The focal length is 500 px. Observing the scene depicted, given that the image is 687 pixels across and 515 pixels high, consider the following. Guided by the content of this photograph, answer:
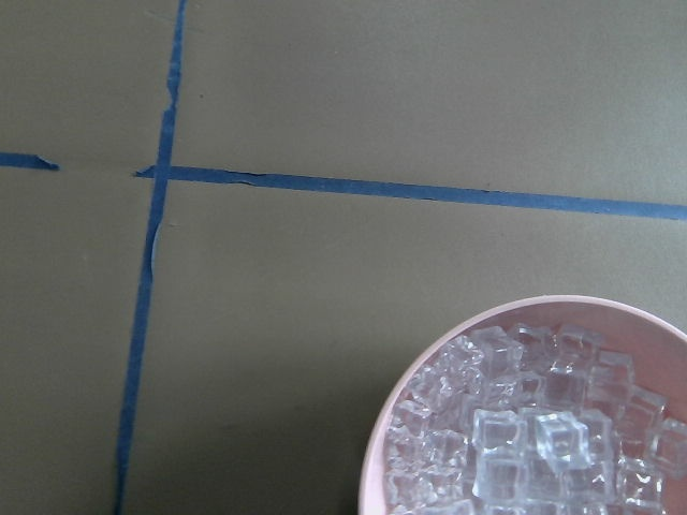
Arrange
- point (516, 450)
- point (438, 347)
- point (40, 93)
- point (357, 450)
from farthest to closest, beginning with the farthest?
point (40, 93), point (357, 450), point (516, 450), point (438, 347)

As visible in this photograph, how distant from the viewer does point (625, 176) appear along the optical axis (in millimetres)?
353

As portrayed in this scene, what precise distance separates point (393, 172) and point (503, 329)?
13.3 cm

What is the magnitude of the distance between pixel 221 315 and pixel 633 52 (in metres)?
0.354

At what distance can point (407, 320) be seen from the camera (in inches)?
13.57

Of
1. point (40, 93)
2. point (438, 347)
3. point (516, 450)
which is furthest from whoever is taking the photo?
point (40, 93)

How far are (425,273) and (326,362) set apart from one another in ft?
0.303

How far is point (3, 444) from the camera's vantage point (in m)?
0.339

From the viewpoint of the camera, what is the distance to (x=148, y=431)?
339 millimetres

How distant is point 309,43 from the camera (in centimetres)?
36.3

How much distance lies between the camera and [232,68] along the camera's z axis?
1.187 ft

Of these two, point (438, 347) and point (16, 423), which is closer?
point (438, 347)

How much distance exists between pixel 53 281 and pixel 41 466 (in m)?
0.126

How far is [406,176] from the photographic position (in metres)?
0.354

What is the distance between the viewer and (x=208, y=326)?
1.133ft

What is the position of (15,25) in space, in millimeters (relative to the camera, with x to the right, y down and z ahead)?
(-244, -171, 366)

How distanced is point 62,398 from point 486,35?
1.300 ft

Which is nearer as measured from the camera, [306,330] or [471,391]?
[471,391]

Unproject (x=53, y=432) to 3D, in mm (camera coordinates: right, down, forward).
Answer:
(-200, 122, 339)

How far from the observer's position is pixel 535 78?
360mm

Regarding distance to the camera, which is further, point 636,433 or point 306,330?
point 306,330

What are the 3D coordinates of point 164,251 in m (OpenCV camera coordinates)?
(-0.127, -0.003, 0.350)

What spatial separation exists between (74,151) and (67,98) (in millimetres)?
41
